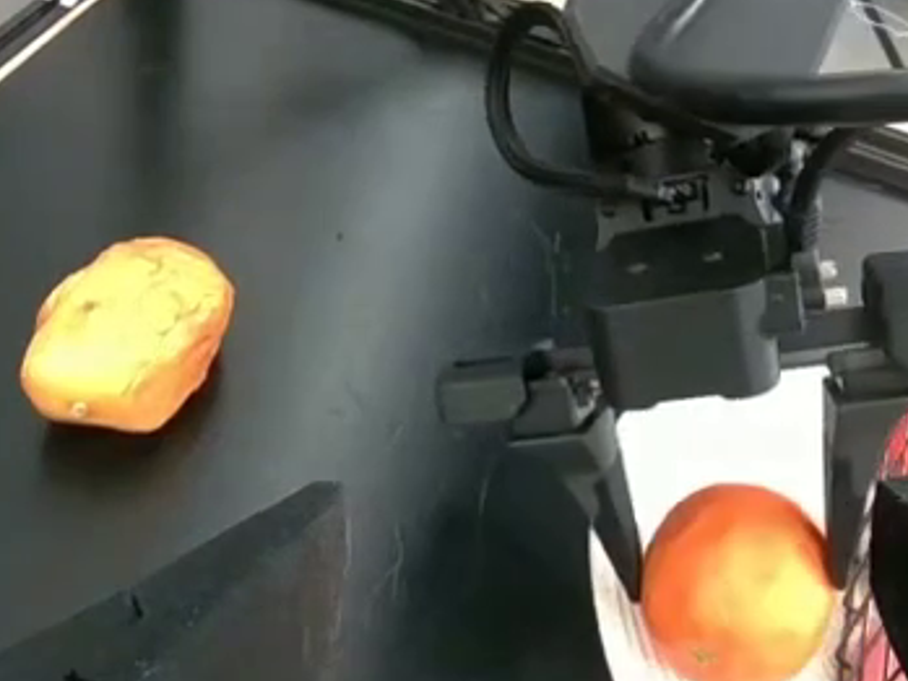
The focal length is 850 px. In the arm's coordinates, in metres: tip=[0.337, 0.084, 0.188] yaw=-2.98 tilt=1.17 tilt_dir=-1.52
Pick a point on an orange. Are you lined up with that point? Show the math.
Orange: pixel (737, 586)
Where the gripper would land if lowered straight down: below the image
Error right in the image ~ 0.090 m
Error up in the image ~ 0.089 m
Image right, in the arm's axes = (cos(yaw), sin(yaw)) = (cos(-2.98), sin(-2.98)) = (-0.987, -0.161)
Image up, in the arm's axes = (-sin(yaw), cos(yaw)) = (0.161, -0.987)
Move = error right * image right + error up * image up = 0.090 * (-0.987, -0.161) + 0.089 * (0.161, -0.987) = (-0.075, -0.102) m
New position = tip + move = (0.337, 0.084) + (-0.075, -0.102) = (0.262, -0.018) m
Length of the move = sqrt((-0.075)**2 + (-0.102)**2) = 0.127 m
Lined up (within 0.02 m)? 0.127 >= 0.02, so no
